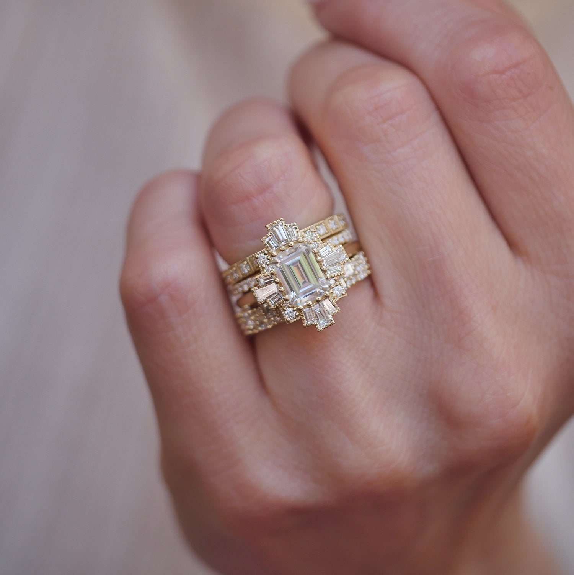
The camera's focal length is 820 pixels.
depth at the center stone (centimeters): 11
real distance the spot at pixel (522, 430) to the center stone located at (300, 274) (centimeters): 4
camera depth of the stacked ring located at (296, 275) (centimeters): 11
